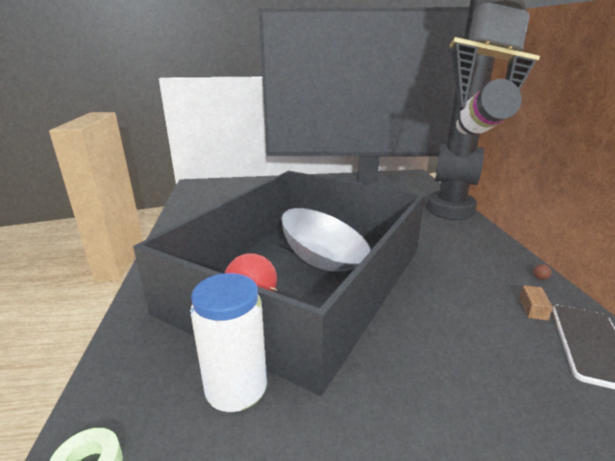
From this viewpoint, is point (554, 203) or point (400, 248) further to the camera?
point (554, 203)

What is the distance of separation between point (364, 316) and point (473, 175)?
48.9 centimetres

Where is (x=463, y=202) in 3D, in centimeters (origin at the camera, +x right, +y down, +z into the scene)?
(36.7, -6.7, 89.6)

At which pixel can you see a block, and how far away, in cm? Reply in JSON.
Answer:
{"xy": [535, 303], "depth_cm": 56.8}

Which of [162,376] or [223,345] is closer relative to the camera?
[223,345]

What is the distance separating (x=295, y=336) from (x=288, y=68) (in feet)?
2.424

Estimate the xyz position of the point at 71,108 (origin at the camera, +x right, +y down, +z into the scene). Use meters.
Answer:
(-1.495, -0.777, 2.419)

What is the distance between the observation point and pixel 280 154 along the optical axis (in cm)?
104.9

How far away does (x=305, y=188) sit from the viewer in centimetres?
82.7

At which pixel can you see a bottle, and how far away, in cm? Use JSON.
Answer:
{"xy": [489, 107], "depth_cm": 51.4}

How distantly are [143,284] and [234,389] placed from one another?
0.778 feet

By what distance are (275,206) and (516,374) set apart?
52.3 centimetres

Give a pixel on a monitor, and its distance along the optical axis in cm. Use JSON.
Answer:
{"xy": [358, 83], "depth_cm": 96.2}

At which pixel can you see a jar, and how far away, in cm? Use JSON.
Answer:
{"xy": [230, 340], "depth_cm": 38.0}

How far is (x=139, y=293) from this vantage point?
0.633 m

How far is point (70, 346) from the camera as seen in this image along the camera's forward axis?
1.563 metres

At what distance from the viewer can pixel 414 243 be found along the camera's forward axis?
2.365 feet

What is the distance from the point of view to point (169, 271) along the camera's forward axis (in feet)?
1.670

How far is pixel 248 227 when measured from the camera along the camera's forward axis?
2.439 feet

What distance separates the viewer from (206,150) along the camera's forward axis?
113.0cm

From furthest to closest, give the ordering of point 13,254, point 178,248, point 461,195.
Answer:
1. point 13,254
2. point 461,195
3. point 178,248
